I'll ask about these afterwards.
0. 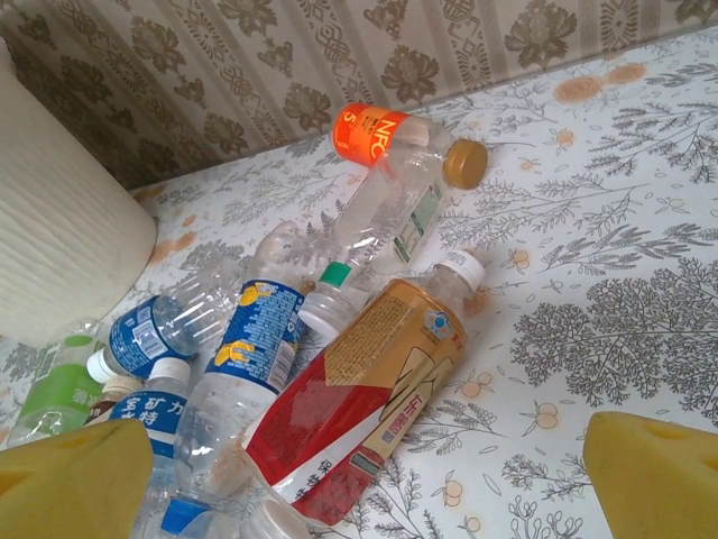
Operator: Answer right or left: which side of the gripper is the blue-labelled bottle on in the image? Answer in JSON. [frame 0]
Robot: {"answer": "left"}
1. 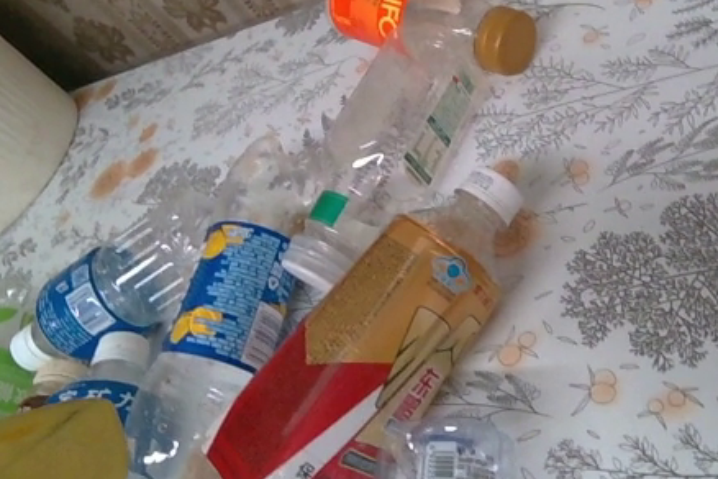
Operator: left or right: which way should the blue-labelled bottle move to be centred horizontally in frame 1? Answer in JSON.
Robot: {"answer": "right"}
